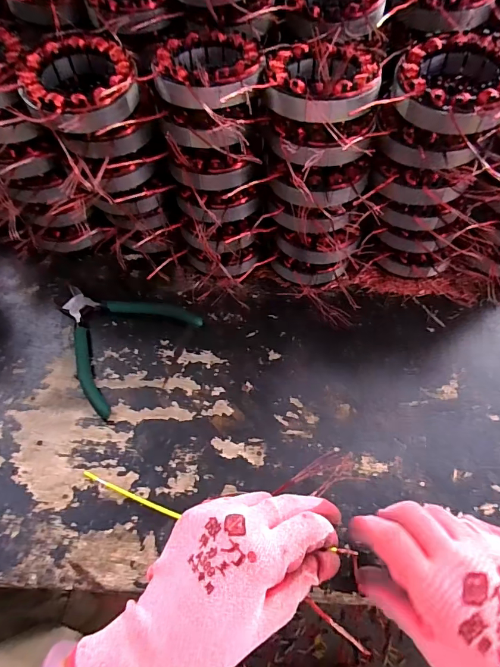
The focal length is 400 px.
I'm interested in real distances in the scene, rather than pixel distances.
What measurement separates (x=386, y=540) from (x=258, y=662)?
64.3 cm

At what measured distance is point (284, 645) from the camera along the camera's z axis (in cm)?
71.2

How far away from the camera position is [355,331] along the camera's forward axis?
0.391 meters

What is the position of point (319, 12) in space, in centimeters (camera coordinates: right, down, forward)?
(6.0, -27.5, 34.7)

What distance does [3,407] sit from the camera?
0.357 m

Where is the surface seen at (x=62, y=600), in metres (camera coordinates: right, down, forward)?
(-0.201, 0.287, 0.432)

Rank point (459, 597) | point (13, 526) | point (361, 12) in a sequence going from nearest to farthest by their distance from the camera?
point (459, 597) < point (13, 526) < point (361, 12)

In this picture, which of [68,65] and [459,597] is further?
[68,65]

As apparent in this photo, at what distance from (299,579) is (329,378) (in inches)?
6.85

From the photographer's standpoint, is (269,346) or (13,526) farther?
(269,346)

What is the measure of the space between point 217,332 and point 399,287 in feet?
0.642

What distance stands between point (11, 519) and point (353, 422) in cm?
28.3

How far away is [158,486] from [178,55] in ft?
1.147

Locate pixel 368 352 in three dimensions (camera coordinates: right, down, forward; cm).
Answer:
(11.3, 1.8, 38.3)

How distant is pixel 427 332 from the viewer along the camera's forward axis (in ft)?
1.300

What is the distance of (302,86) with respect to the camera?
28.6 centimetres

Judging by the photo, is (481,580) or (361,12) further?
(361,12)

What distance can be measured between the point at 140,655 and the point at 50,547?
0.129m

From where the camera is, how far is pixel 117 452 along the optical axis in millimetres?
337

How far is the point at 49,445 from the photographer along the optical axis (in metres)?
0.339

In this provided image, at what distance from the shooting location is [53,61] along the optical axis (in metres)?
0.318

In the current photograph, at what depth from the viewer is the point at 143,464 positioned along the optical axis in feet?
1.085

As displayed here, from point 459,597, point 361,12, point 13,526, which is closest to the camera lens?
point 459,597
